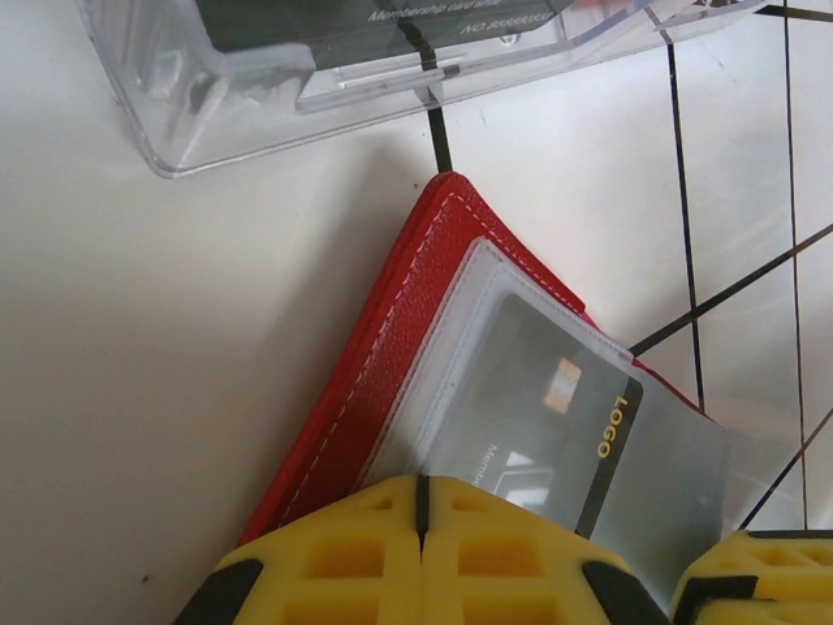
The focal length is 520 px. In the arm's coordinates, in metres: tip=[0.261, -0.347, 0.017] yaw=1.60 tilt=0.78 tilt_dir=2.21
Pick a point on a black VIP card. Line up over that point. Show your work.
Black VIP card: pixel (539, 416)
Spot straight below the gripper: (391, 487)
Gap right in the picture ≈ 0.029 m
Gap up in the picture ≈ 0.012 m
Picture right, in the arm's axes = (cos(yaw), sin(yaw)) = (cos(1.60), sin(1.60)) = (-0.029, 1.000)
Picture up, in the arm's axes = (-sin(yaw), cos(yaw)) = (-1.000, -0.029)
Move = gap right × picture right + gap up × picture up = 0.029 × (-0.029, 1.000) + 0.012 × (-1.000, -0.029) = (-0.013, 0.029) m
Goal = tip + move = (0.261, -0.347) + (-0.013, 0.029) = (0.248, -0.318) m
Length of the move = √((-0.013)² + 0.029²) = 0.032 m
Lined up before the move (within 0.02 m)? 0.032 ≥ 0.02, so no
